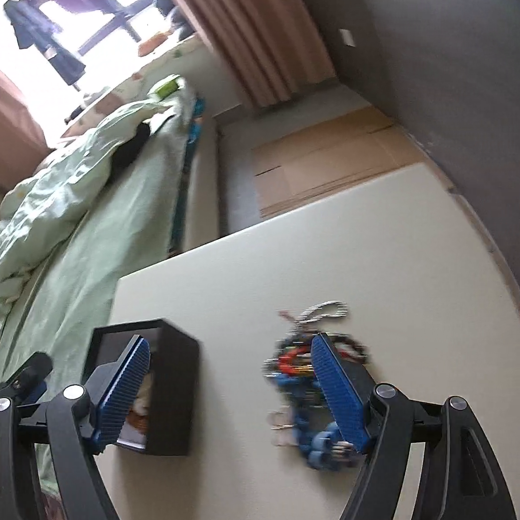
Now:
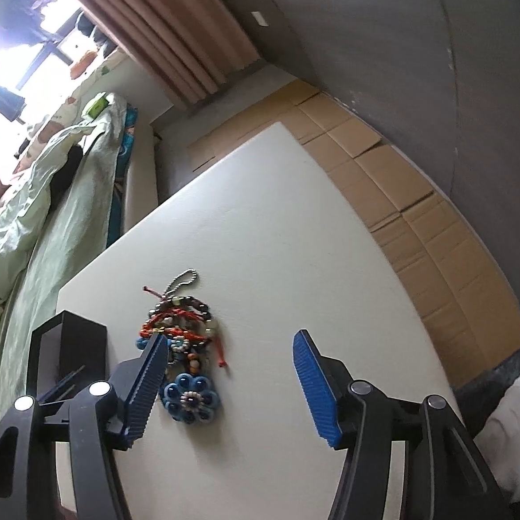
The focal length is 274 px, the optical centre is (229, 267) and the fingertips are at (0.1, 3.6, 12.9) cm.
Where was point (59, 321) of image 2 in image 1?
[143, 327]
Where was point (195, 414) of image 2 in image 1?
[343, 463]
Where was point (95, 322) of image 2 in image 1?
[189, 337]
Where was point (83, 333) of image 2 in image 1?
[179, 349]
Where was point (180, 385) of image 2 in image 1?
[335, 434]
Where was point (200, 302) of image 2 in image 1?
[357, 342]
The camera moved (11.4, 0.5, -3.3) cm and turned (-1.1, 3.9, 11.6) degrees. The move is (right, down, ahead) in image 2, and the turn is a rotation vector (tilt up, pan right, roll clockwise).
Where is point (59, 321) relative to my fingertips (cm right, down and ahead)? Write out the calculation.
In image 1: (143, 327)
Lens distortion: too large to triangulate
Estimated depth ~ 26.7 cm
Right of the camera ~ -19.7 cm
Down from the camera ~ 6.2 cm
From the fingertips = (right, down, depth) - fingertips = (-19.7, 6.2, 26.7) - (0.1, 3.6, 12.9) = (-19.8, 2.6, 13.8) cm
Would closing now pinch that exact spot? no
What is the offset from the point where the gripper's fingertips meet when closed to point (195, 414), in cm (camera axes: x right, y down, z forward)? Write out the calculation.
In image 1: (343, 463)
Lens distortion: too large to triangulate
Estimated depth ~ 17.4 cm
Right of the camera ~ -2.4 cm
Down from the camera ~ 10.5 cm
From the fingertips = (right, down, depth) - fingertips = (-2.4, 10.5, 17.4) - (0.1, 3.6, 12.9) = (-2.5, 6.9, 4.5) cm
Would closing now pinch that exact spot? no
